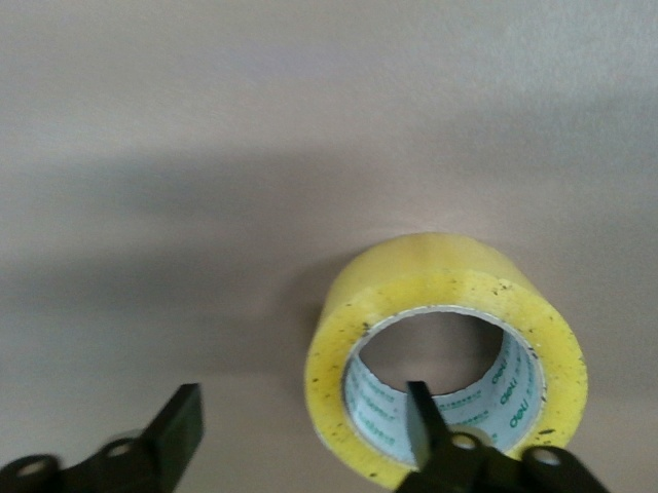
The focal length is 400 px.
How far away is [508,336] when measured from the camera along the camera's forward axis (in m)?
0.199

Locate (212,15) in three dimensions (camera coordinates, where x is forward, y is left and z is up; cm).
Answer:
(17.9, 5.4, 10.6)

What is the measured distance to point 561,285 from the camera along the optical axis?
194 millimetres

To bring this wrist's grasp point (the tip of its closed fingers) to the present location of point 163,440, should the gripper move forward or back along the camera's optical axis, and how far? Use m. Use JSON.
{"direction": "back", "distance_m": 0.047}

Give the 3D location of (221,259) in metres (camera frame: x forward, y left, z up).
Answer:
(0.214, 0.059, -0.006)

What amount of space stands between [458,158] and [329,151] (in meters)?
0.060

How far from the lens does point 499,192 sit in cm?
18.5

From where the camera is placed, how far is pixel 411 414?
0.461ft

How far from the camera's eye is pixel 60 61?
195mm

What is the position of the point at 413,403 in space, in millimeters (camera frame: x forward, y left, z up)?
(136, -28, -53)

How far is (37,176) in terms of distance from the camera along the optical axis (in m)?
0.214

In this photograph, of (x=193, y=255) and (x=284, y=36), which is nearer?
(x=284, y=36)

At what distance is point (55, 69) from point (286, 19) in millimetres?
120

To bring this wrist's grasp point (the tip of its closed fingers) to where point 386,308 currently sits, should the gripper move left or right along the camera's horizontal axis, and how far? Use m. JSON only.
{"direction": "right", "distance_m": 0.033}

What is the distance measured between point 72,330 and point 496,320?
0.785 feet

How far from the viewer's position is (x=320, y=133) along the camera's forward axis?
0.188 meters

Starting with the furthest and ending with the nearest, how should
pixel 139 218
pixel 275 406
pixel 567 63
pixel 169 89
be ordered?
pixel 275 406, pixel 139 218, pixel 169 89, pixel 567 63

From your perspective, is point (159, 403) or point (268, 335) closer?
point (268, 335)

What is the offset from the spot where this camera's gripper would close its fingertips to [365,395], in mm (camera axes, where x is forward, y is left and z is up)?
(36, -28, -15)

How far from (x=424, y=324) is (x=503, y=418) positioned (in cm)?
5.6

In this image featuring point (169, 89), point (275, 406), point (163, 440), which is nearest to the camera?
point (163, 440)

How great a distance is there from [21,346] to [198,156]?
0.177 metres

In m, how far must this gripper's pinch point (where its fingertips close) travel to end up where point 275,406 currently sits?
0.085

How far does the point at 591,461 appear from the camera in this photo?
219 mm

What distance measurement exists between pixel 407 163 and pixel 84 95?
164mm

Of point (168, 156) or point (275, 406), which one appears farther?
point (275, 406)

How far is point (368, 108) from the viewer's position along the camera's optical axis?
182 millimetres
